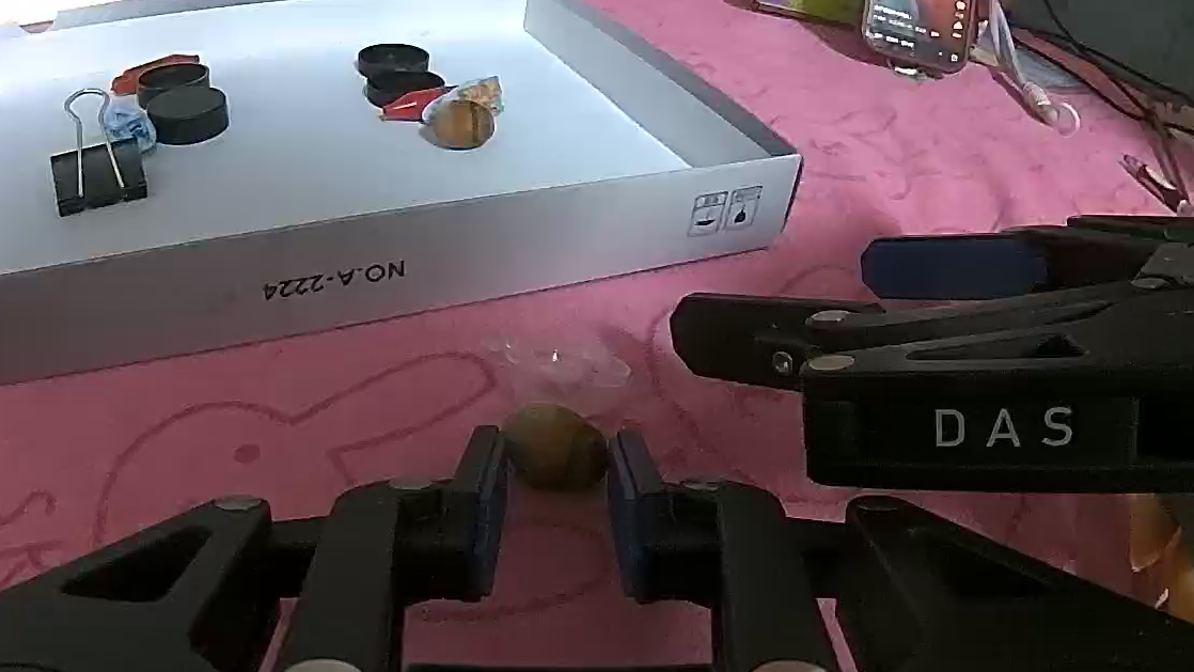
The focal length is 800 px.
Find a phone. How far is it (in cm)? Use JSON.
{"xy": [918, 10], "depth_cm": 46.1}
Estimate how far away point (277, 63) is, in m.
0.35
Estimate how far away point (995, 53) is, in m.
0.52
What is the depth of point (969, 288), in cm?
19.9
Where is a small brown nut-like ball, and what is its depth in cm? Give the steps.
Pixel: (556, 449)
Opposite edges: (554, 404), (554, 489)
Apparent span = 489 - 404 = 85 px
Physical span: about 1.9 cm
Distance from the camera = focal length * physical span / apparent span = 800 * 1.9 / 85 = 17.9 cm
